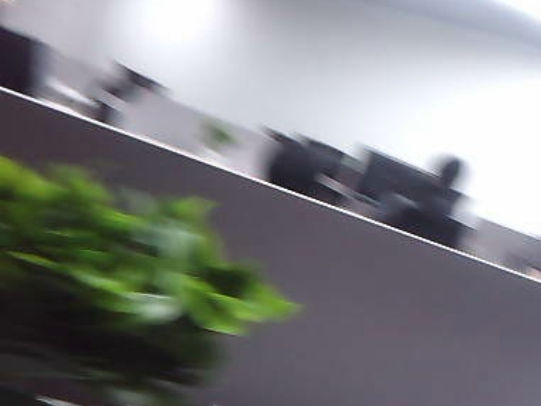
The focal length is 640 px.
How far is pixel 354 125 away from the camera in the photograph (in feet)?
15.642

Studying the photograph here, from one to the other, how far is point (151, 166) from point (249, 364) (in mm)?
259

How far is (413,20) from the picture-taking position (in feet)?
15.444

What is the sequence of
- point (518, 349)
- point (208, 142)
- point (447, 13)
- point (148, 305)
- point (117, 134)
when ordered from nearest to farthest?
point (148, 305) < point (117, 134) < point (518, 349) < point (208, 142) < point (447, 13)

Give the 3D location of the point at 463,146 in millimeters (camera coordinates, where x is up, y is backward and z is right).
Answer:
(424, -4752, 1453)

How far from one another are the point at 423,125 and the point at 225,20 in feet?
5.402

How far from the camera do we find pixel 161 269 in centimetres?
40.1

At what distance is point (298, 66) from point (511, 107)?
64.12 inches

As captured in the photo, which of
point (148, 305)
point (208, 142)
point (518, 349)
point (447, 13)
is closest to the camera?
point (148, 305)

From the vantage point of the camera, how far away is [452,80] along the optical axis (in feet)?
15.449

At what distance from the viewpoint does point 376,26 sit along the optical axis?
15.477ft

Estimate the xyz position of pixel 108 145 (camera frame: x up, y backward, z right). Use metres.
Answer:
(0.061, -0.704, -0.170)

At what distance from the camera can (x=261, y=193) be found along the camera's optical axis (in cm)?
73.2

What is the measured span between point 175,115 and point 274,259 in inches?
146.84

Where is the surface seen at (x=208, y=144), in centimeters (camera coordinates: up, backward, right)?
(36.7, -407.6, -38.6)

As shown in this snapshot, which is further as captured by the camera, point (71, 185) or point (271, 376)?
point (271, 376)

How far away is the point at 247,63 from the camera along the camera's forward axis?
4.766m

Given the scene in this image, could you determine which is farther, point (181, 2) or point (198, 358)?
point (181, 2)

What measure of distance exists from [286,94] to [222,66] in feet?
1.655

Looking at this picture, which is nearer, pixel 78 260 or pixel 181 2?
pixel 78 260

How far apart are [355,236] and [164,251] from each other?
0.365m

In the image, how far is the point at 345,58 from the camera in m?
4.745

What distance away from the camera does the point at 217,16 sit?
4.755 meters
